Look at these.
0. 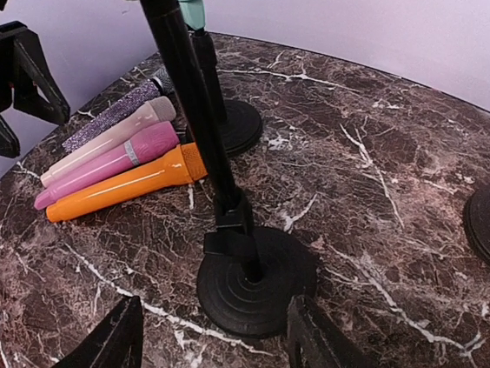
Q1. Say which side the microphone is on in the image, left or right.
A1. left

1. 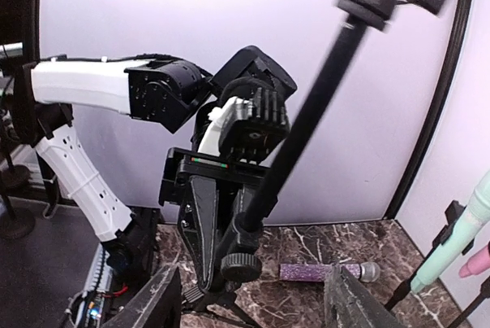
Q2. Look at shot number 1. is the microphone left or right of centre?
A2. right

